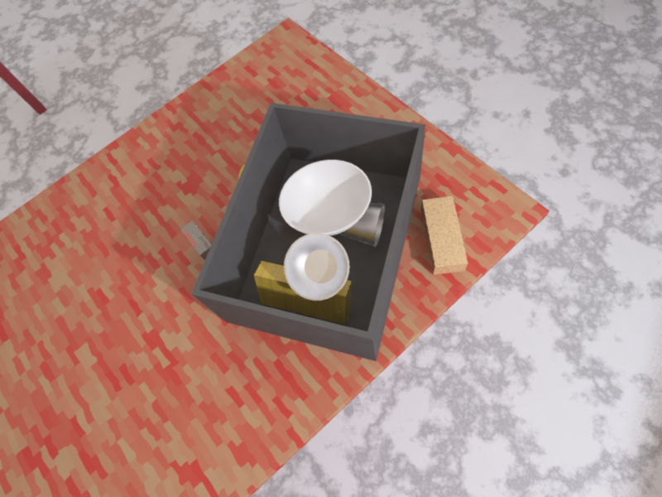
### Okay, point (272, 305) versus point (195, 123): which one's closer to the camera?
point (272, 305)

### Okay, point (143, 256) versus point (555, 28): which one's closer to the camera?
point (143, 256)

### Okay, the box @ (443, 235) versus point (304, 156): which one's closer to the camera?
box @ (443, 235)

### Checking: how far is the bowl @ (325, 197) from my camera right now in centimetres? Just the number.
88.5

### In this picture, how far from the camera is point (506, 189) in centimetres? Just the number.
93.1

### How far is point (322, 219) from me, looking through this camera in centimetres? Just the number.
85.9

